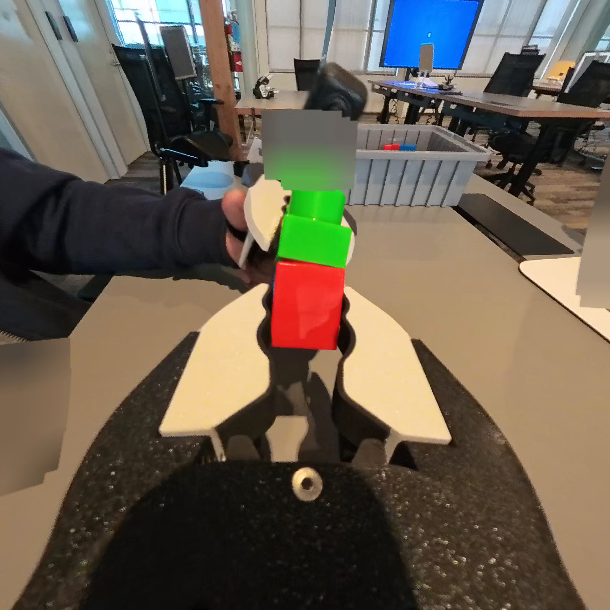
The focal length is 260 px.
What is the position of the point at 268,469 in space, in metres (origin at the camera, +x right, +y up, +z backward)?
(-0.007, -0.033, -0.052)

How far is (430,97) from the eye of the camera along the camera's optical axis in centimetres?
259.9

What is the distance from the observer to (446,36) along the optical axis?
4.634m

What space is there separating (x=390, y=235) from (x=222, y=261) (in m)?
0.283

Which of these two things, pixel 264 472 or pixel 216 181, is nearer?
pixel 264 472

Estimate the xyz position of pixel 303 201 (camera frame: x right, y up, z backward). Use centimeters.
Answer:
(-0.1, 4.6, -11.4)

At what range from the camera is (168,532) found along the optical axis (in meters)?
0.043

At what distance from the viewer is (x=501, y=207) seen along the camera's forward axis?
0.534 m

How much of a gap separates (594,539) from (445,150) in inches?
26.36

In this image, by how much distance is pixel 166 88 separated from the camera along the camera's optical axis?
205.0 centimetres

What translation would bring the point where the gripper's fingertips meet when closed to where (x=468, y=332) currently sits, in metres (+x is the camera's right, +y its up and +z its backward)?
(0.180, -0.038, -0.138)

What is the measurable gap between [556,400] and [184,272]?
0.426 metres

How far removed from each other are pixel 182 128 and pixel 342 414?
2878 millimetres

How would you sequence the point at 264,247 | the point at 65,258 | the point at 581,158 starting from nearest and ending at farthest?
1. the point at 264,247
2. the point at 65,258
3. the point at 581,158

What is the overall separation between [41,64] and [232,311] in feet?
11.123

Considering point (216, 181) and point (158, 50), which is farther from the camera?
point (158, 50)

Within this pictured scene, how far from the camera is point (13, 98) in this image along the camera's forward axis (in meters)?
1.767

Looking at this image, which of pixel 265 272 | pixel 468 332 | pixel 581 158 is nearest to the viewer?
pixel 265 272

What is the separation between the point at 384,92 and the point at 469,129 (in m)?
1.425

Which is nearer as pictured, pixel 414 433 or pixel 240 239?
pixel 414 433

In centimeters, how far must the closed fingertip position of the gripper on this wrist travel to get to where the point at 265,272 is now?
10.1

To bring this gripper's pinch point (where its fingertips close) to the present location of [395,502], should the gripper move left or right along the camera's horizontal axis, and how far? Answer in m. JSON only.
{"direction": "right", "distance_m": 0.017}

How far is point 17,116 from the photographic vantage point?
178.6 cm

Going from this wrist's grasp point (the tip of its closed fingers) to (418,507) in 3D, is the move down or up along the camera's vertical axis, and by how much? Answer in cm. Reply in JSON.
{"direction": "down", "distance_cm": 4.6}

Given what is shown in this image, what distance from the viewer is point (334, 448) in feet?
0.644

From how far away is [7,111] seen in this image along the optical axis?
169.6 cm

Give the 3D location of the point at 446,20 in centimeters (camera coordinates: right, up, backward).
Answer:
(248.2, 498.9, -448.7)
